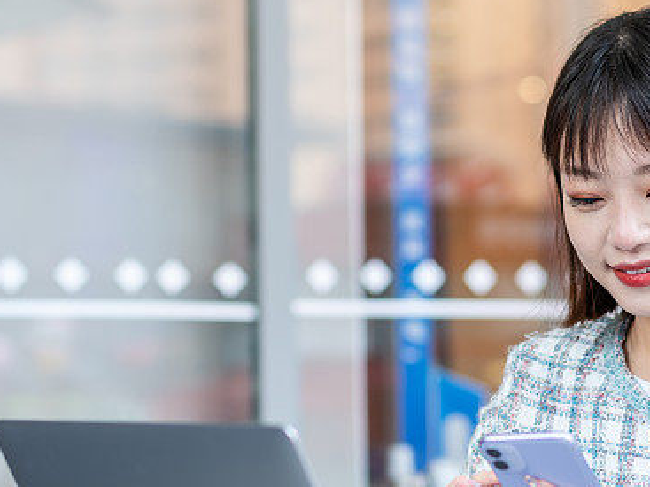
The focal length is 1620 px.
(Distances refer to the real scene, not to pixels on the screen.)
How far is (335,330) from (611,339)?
190cm

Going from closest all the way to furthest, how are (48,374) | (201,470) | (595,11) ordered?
(201,470) → (48,374) → (595,11)

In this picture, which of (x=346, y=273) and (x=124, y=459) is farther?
(x=346, y=273)

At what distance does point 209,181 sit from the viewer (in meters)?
3.44

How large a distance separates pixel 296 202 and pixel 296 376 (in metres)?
0.38

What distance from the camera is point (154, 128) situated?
3.43 m

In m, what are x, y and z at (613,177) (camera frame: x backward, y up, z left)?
(-1.50, 0.06, -0.27)

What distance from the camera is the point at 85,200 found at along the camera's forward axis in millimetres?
3359

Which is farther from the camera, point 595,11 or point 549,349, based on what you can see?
point 595,11

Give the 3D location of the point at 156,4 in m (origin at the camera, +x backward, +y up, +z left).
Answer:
(-3.47, 0.51, 0.36)

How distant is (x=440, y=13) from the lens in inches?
150

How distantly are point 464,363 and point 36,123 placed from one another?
3.66 feet

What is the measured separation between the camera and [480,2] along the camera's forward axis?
3.85 metres

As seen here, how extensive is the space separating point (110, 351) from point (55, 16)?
704 millimetres

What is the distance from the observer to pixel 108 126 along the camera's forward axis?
3.40 meters

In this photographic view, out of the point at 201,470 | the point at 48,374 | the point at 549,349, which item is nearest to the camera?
the point at 201,470

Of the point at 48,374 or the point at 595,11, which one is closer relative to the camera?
the point at 48,374

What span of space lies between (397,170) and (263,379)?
0.62 metres

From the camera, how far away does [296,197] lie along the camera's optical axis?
3509 mm

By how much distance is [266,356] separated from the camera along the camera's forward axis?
135 inches

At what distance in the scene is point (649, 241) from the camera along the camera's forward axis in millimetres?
1491

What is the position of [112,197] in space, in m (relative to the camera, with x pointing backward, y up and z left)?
(-3.38, 0.10, 0.44)

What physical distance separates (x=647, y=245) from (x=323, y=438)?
6.91 ft
